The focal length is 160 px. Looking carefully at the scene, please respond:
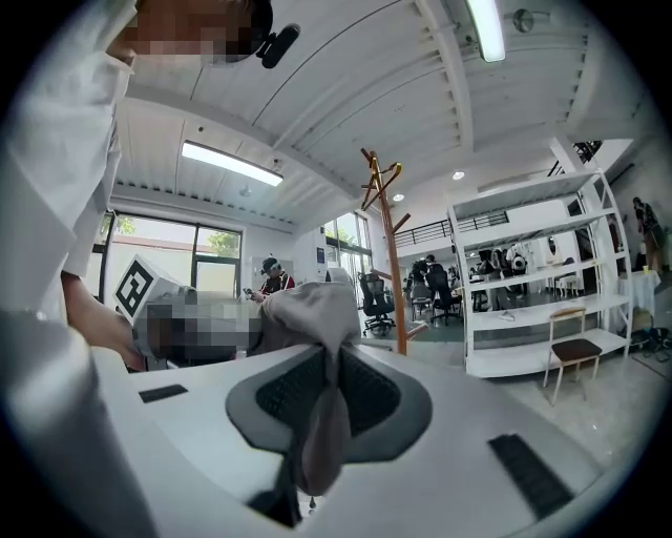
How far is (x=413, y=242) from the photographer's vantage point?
7.414 meters

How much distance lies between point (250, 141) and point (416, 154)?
86.00 inches

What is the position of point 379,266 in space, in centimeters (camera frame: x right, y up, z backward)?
(186.6, -1.7, -686.3)

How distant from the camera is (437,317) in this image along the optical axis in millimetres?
2857

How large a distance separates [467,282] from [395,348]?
1499 millimetres

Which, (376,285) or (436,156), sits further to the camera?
(376,285)

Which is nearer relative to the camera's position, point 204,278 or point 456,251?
point 456,251

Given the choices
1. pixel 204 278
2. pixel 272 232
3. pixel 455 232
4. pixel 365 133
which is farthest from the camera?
pixel 272 232

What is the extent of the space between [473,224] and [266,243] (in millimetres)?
7861

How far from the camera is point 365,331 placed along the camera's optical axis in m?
2.897

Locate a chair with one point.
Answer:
[572,352]

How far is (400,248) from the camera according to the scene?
783.1cm

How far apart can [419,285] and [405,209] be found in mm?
5530

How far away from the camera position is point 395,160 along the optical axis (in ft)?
6.675

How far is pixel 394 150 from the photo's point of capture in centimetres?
185.6

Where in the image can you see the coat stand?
(394, 259)

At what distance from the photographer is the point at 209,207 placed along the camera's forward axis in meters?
2.463

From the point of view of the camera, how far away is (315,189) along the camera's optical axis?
2.648m

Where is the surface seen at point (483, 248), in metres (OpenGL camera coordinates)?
(1.776, 0.212, -1.524)
